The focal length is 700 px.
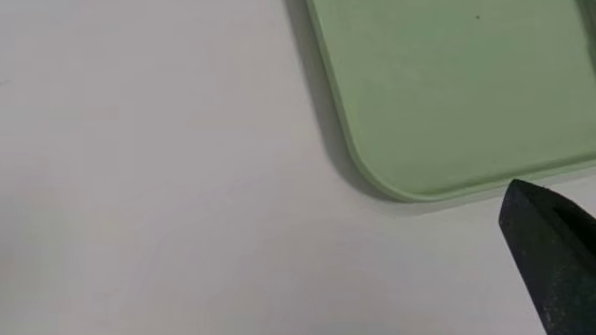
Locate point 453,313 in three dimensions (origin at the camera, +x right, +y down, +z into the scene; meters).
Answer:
(0.069, 0.067, 0.326)

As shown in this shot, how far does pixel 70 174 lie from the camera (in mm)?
293

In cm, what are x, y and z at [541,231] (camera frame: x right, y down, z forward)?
(3.8, 1.1, 11.8)

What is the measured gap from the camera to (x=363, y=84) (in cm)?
34.1

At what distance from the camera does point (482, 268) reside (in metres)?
0.335

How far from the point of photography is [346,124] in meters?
0.329

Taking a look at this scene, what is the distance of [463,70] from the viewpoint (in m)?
0.359

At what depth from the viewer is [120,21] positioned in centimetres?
31.9

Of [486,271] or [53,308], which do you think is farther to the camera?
[486,271]

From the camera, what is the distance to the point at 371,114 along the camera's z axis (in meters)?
0.338

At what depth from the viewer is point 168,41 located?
1.058ft

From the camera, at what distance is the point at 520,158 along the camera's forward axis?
13.93 inches

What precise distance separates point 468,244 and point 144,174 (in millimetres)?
153

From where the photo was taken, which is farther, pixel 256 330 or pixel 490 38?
pixel 490 38

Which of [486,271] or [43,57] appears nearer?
[43,57]

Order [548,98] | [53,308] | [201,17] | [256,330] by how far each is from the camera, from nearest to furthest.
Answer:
[53,308] < [256,330] < [201,17] < [548,98]

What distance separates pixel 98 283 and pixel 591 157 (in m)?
0.244

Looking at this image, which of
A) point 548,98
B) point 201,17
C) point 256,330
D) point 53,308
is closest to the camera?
point 53,308

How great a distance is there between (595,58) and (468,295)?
0.464 feet

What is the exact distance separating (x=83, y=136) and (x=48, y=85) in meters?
0.028

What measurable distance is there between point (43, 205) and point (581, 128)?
0.853ft

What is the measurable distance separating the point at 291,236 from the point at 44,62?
0.444 ft

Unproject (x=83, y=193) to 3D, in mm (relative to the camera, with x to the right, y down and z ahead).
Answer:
(-93, 11, 293)
